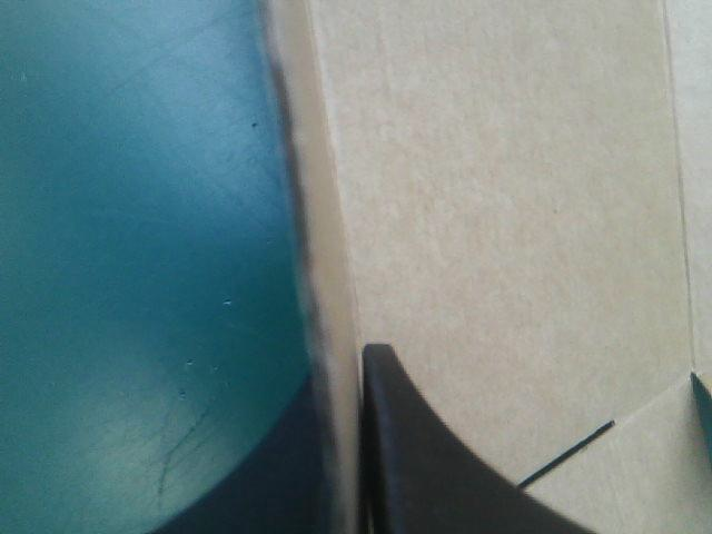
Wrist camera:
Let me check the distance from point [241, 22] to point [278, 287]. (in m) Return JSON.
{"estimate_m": 0.109}

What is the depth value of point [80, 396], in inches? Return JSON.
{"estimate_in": 8.8}

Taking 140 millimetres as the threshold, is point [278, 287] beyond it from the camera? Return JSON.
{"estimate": true}

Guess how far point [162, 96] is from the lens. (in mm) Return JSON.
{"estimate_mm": 222}

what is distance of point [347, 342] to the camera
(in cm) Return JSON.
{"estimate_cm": 22.8}

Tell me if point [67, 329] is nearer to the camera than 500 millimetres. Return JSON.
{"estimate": true}

